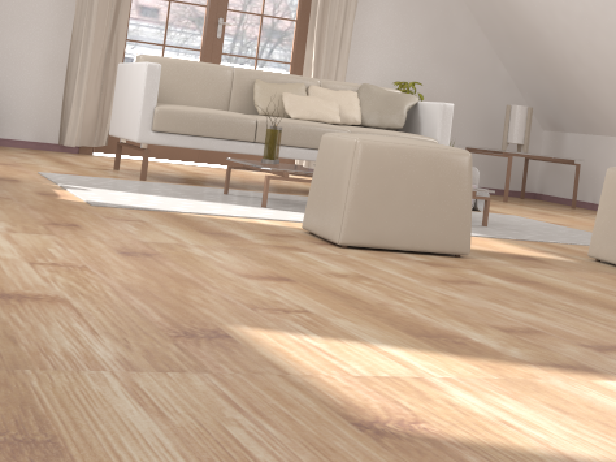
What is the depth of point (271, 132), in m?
5.599
